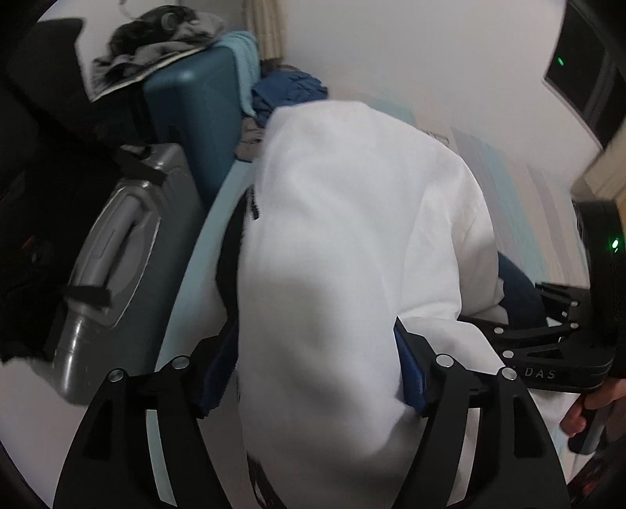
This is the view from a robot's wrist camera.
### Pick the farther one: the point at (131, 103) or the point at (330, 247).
the point at (131, 103)

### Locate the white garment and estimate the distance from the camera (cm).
(352, 235), 8.8 centimeters

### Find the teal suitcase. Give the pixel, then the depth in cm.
(196, 118), 33.5 centimeters

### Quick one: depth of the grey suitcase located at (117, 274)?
approximately 23.7 centimeters

